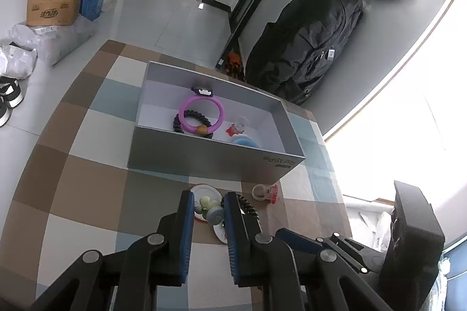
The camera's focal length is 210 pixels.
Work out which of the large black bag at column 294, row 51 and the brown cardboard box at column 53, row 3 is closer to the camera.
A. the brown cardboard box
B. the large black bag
B.
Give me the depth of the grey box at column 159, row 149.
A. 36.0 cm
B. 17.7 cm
B.
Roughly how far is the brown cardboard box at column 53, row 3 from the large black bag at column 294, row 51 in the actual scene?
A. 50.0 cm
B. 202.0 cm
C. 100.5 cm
C.
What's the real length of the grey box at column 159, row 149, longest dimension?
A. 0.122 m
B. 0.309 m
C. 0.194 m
C.
